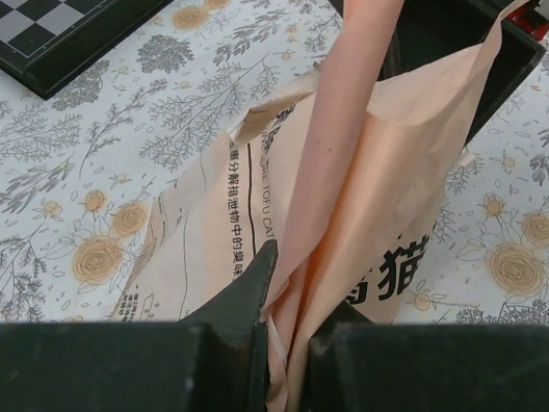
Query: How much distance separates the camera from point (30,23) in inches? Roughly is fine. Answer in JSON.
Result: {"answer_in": 16}
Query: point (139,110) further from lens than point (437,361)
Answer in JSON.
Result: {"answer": true}
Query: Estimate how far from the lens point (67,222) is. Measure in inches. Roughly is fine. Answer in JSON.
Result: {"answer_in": 14}
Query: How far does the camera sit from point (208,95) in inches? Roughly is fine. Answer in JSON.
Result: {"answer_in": 16}
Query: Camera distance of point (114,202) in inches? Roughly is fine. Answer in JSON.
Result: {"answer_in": 14}
